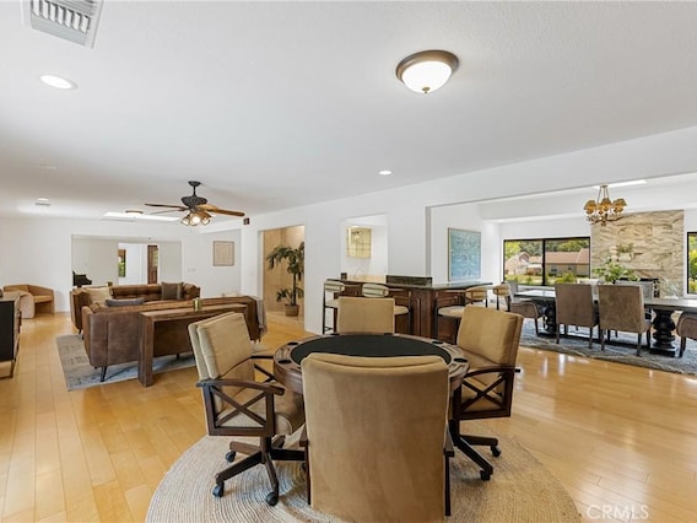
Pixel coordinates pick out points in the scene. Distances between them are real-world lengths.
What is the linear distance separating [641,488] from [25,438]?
420cm

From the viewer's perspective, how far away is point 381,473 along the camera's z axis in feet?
4.80

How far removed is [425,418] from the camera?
1450mm

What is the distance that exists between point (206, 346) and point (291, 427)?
672mm

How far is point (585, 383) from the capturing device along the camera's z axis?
154 inches

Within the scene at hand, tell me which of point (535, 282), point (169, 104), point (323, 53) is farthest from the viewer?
point (535, 282)

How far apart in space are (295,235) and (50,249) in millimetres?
6215

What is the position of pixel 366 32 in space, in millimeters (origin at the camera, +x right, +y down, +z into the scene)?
(82, -1065, 1659)

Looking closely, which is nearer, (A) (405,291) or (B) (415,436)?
(B) (415,436)

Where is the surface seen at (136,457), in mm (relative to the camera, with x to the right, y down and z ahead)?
(-1449, 1338, 2420)

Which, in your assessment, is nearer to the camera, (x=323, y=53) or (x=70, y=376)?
(x=323, y=53)

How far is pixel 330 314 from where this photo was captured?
256 inches

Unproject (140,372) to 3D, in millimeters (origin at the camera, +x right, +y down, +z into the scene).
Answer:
(-2299, 1226, 3908)

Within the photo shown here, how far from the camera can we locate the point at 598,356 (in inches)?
195

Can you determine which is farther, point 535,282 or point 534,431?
point 535,282

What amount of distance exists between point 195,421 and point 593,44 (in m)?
3.66

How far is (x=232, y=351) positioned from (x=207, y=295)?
9665 mm

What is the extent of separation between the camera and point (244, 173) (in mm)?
4412

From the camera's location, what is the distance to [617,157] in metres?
3.29

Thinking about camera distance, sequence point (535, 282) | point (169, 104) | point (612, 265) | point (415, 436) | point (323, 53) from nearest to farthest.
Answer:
point (415, 436)
point (323, 53)
point (169, 104)
point (612, 265)
point (535, 282)

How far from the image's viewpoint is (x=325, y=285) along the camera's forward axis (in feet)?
18.1

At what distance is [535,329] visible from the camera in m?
6.46

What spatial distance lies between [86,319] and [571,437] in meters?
4.85
